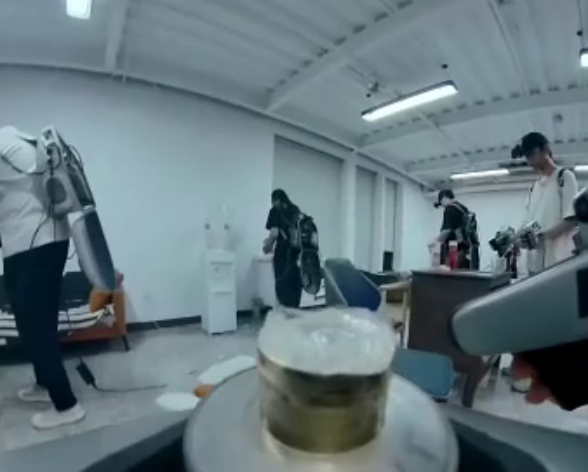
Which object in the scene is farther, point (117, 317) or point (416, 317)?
point (117, 317)

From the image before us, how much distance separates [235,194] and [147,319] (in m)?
1.768

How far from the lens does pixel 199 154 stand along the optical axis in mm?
3013

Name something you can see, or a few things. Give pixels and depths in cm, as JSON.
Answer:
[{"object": "small container", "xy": [324, 432], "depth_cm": 5.6}]

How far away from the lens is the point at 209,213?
8.646ft

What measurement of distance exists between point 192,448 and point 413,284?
1594mm

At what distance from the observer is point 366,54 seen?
8.015ft

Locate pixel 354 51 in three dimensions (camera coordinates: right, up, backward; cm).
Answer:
(50.2, 169.9, -217.5)

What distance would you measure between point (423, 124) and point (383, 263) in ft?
8.748

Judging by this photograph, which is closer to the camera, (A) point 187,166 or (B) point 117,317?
(B) point 117,317

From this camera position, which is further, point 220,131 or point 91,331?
point 220,131

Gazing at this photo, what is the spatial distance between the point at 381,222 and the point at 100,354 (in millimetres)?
4639

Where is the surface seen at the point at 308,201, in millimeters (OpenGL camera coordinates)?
(223, 542, -4086)

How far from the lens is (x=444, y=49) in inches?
84.30

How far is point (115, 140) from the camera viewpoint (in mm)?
2456

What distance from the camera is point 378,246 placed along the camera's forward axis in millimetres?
4816

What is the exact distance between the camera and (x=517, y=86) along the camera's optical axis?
2347 millimetres

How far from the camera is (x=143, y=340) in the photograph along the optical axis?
86.13 inches
